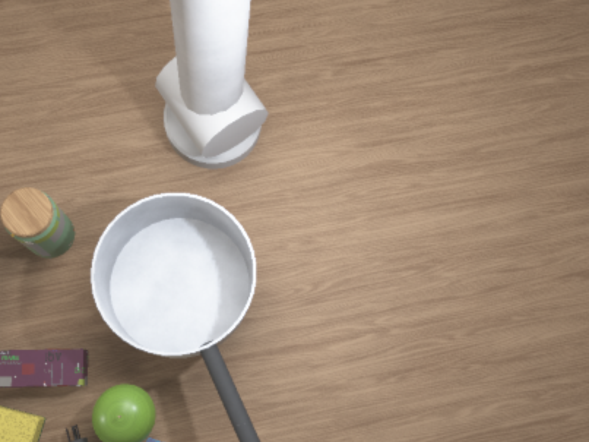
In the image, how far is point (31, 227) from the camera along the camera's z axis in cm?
91.5

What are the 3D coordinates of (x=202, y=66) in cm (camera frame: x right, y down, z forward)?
(-10.0, -16.7, 83.2)

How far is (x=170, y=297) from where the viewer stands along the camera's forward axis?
41.07 inches

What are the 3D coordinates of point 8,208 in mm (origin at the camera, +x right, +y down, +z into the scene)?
(-343, -15, 918)

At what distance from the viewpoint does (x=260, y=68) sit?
1.134 metres

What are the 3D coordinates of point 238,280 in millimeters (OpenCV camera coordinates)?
(-76, 81, 1056)

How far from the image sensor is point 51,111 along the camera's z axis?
1.094m

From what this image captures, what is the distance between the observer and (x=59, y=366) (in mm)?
980

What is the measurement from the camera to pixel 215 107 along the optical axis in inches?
37.12

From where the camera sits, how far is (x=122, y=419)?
937mm

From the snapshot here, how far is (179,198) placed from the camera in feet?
3.199

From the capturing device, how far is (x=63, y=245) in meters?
1.014
